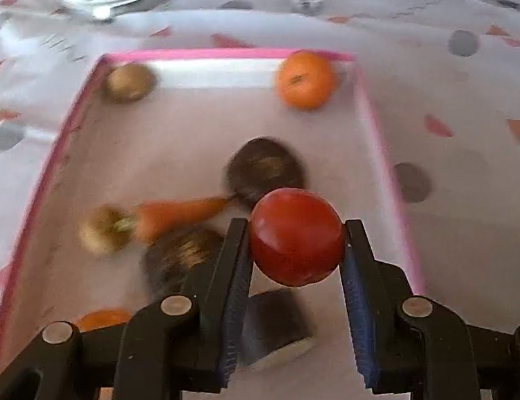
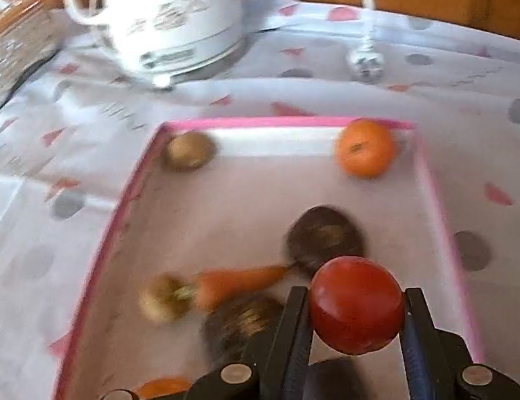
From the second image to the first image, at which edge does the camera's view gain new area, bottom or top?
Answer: Bottom
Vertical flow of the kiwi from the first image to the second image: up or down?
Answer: Down
